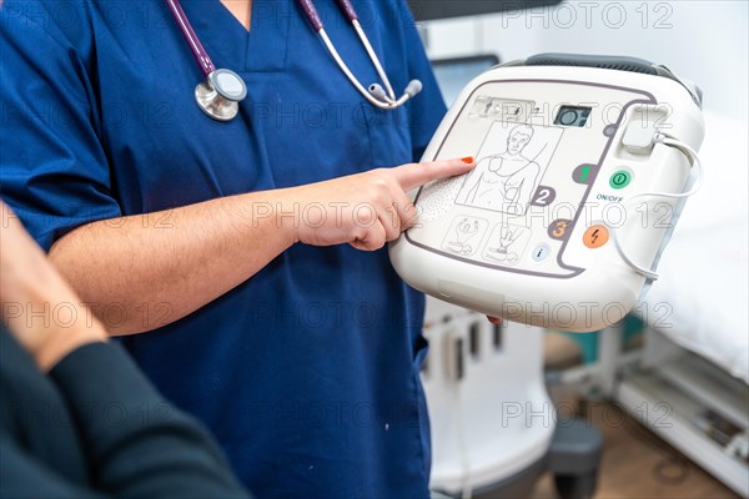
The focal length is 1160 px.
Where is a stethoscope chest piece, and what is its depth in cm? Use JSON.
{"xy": [221, 94], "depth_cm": 107.3}
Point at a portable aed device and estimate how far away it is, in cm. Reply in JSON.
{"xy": [557, 188], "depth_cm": 106.4}
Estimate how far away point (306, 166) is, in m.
1.12
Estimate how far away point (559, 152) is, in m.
1.08
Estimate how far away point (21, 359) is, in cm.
68.1
